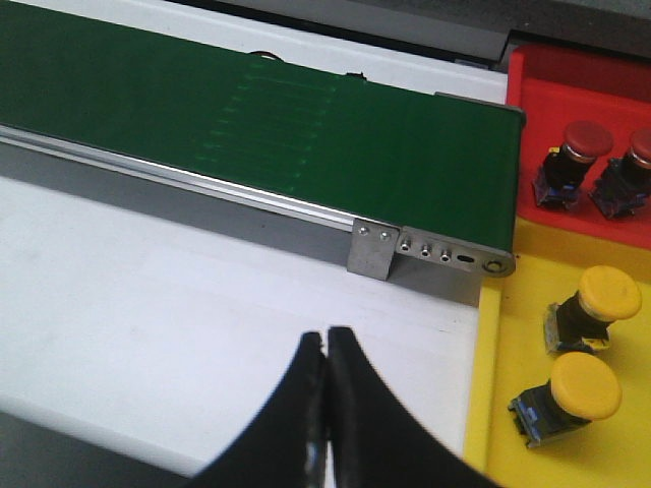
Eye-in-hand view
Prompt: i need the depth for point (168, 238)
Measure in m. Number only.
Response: 0.420

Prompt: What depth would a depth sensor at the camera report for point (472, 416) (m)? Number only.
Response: 0.321

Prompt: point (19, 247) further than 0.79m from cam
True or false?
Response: false

